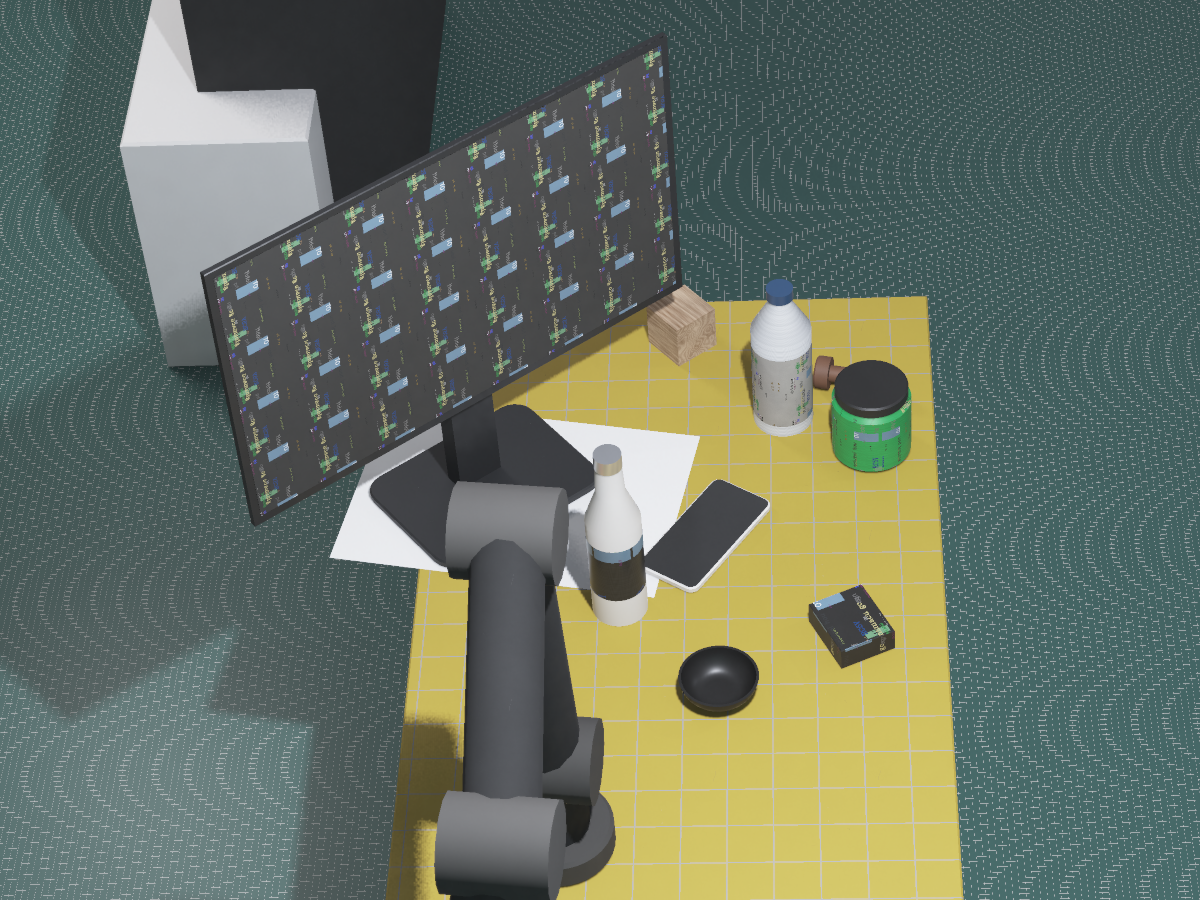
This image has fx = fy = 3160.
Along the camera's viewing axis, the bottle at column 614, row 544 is 11 ft out.
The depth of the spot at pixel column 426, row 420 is 11 ft.
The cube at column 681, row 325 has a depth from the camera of 12 ft.
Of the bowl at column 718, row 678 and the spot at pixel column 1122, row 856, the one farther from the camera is the spot at pixel column 1122, row 856.
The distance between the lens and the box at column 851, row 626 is 11 ft.
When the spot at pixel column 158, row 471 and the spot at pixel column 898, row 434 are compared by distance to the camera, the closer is the spot at pixel column 898, row 434.
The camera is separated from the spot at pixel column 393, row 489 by 12 ft.
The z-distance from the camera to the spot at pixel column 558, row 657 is 10 ft.
